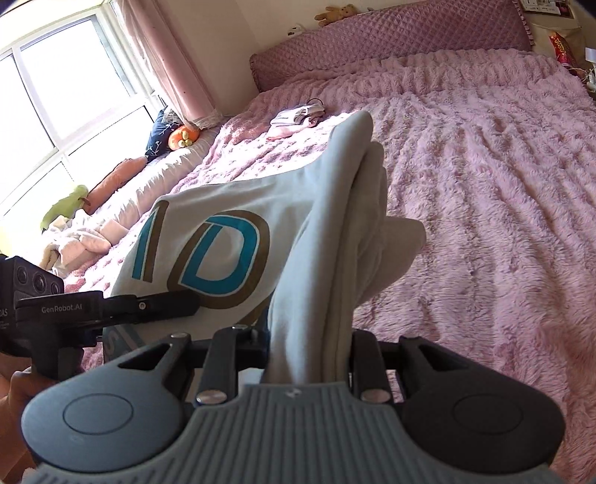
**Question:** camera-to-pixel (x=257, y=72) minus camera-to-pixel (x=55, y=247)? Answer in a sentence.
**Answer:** The distance from the camera to pixel (x=257, y=72) exceeds that to pixel (x=55, y=247) by 3.1 feet.

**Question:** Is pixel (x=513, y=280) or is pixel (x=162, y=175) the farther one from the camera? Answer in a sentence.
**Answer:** Of pixel (x=513, y=280) and pixel (x=162, y=175), the one sitting further away is pixel (x=162, y=175).

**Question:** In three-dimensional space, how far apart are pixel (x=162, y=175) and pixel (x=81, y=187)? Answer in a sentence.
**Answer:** Taking depth into account, pixel (x=162, y=175) and pixel (x=81, y=187) are 1.9 feet apart.

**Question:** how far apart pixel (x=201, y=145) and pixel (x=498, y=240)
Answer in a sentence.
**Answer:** distance from pixel (x=201, y=145) to pixel (x=498, y=240) is roughly 5.2 feet

